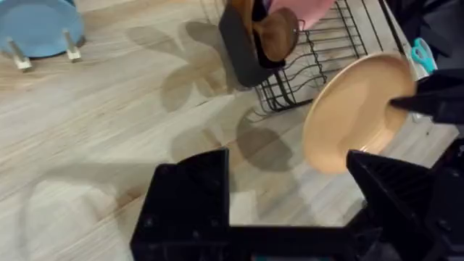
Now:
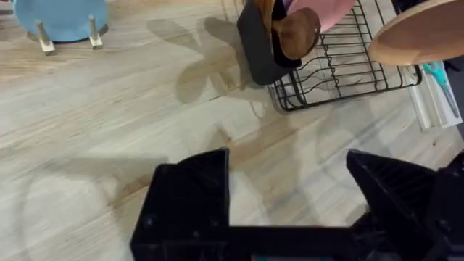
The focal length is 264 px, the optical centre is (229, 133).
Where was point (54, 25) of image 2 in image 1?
[28, 41]
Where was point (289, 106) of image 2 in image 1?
[278, 106]
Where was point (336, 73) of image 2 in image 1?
[323, 69]
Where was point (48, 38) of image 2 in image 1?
[24, 55]
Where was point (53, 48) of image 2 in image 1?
[29, 65]
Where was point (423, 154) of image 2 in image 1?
[417, 144]
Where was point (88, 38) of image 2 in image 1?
[65, 52]
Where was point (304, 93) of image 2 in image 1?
[292, 92]
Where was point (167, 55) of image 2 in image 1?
[150, 63]
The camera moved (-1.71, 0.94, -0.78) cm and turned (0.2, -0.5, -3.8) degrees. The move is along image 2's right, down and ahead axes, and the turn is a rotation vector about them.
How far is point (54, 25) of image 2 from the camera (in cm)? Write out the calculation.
In image 1: (28, 41)
Lens distortion: small
With the camera's turn undone = (28, 41) rotated by (-0.2, 0.5, 3.8) degrees = (38, 30)
Shift in x = 38 - 54 = -16 px
Pixels from centre = 38 - 229 = -191 px
Depth = (focal length × move right - pixels from centre × move ahead) / shift = (264 × (-1.71) - (-191) × (-0.78)) / (-16) = (-451.44 - 148.98) / (-16) = -600.42 / (-16) = 37.5 cm
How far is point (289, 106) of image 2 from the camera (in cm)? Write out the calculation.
In image 1: (278, 106)
Lens distortion: small
With the camera's turn undone = (278, 106) rotated by (-0.2, 0.5, 3.8) degrees = (282, 110)
Shift in x = 282 - 289 = -7 px, too small to triangulate
Estimated depth ≈ 58.5 cm
